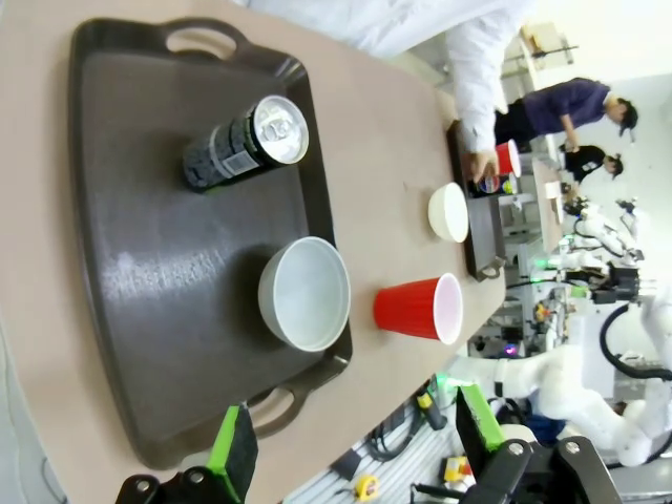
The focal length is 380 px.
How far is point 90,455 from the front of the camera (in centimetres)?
24.6

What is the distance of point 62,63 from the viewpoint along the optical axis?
0.765 ft

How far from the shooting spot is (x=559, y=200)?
2.549 m

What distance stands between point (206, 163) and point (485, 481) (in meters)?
0.301

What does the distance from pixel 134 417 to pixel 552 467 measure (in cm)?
31.7

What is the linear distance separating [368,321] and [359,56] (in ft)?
1.487

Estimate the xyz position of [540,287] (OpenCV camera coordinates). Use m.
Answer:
(1.661, 0.210, 2.663)

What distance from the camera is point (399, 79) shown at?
2.362 ft

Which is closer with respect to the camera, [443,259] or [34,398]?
[34,398]

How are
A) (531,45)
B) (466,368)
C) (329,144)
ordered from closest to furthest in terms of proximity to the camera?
1. (329,144)
2. (466,368)
3. (531,45)

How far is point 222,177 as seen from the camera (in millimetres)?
314

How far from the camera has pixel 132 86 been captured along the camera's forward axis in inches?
11.52

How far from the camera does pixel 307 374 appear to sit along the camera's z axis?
43.8cm

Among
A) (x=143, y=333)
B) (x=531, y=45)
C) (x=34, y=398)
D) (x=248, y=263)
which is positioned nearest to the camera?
(x=34, y=398)

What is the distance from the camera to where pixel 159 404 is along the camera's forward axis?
307 mm

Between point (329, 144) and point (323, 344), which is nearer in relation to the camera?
point (323, 344)

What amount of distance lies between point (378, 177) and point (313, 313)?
285 mm

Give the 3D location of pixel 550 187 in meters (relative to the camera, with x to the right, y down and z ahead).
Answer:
(1.541, -0.504, 2.295)

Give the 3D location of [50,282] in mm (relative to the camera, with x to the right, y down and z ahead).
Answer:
(-212, 17, 237)

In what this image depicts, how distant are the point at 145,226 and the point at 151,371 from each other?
0.422ft

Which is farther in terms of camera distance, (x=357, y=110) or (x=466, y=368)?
(x=466, y=368)

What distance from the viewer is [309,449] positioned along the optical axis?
437 millimetres

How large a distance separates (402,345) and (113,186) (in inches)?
19.48
